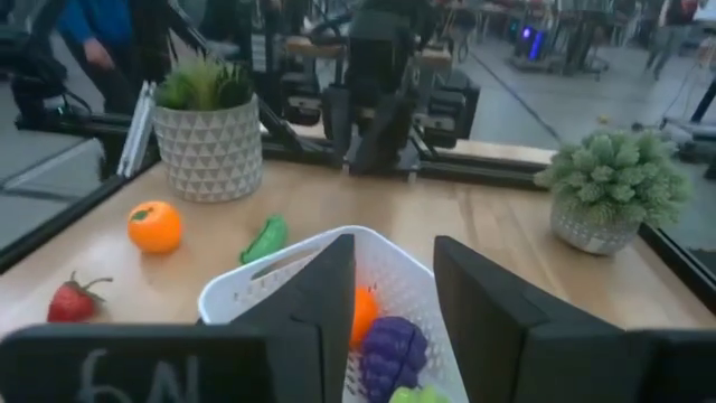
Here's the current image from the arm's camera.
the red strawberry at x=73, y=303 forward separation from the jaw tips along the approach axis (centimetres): 15.3
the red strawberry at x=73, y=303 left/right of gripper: left
